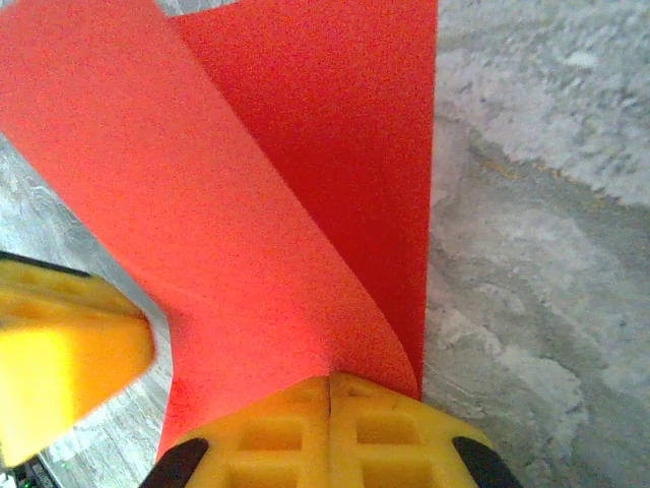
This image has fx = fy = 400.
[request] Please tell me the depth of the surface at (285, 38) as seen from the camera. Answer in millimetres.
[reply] Approximately 77 millimetres
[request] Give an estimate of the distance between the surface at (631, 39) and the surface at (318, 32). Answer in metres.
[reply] Approximately 0.048 metres
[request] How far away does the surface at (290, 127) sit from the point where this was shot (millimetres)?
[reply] Approximately 82 millimetres
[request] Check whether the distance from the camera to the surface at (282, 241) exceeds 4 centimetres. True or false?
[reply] True
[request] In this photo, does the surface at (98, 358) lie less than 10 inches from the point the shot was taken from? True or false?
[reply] True
